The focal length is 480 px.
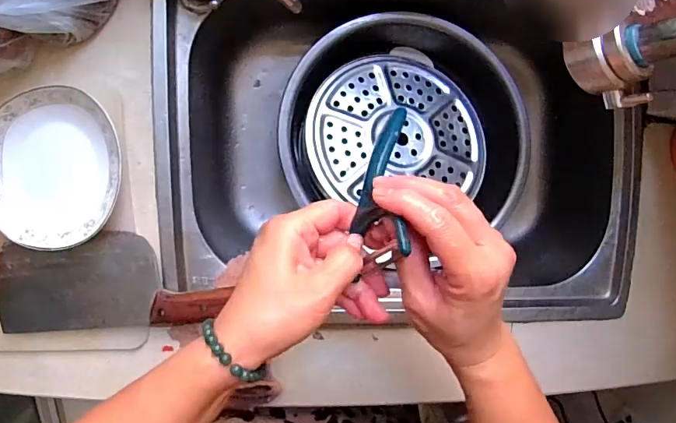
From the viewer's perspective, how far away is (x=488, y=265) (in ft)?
0.86

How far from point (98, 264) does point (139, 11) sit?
0.854 ft

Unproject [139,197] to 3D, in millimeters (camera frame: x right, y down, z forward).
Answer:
(-195, -18, 448)

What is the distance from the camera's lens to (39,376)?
18.18 inches

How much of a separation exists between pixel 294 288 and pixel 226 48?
1.317ft

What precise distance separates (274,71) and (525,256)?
1.368 ft

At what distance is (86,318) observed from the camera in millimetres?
444

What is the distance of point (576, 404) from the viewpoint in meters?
1.03

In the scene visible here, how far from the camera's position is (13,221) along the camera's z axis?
0.41 metres

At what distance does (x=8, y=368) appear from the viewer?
17.98 inches

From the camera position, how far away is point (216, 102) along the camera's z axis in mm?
573

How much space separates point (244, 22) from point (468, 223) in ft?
1.45

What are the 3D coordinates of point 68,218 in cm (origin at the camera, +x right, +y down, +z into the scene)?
(-26.3, -0.1, 42.0)

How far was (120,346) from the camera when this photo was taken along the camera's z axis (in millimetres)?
461

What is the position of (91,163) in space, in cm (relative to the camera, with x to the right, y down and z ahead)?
(-23.3, -5.4, 41.7)

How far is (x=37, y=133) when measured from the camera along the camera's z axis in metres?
0.41
